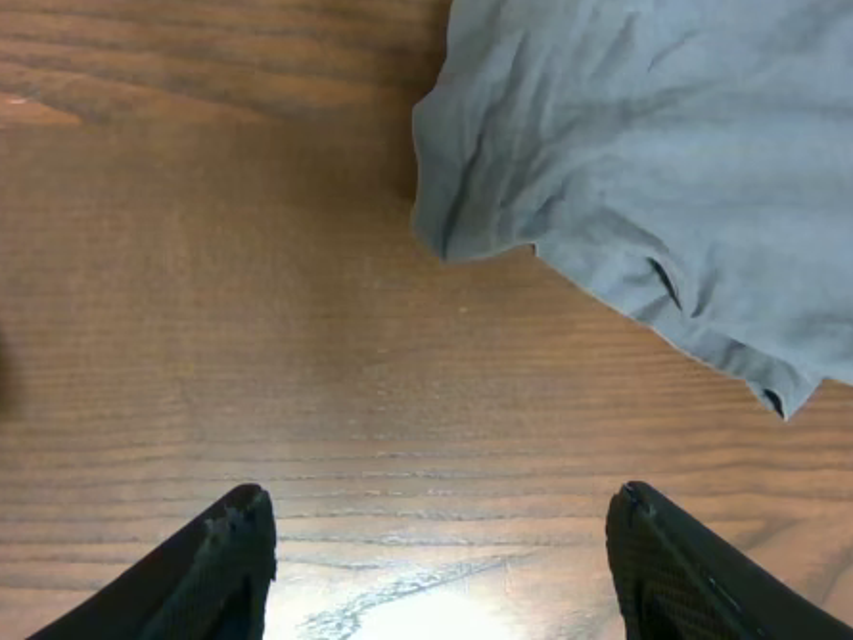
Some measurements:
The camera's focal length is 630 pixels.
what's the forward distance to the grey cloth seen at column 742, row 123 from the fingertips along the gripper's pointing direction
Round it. 21 cm.
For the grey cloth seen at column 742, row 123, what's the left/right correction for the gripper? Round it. Right: 13 cm.
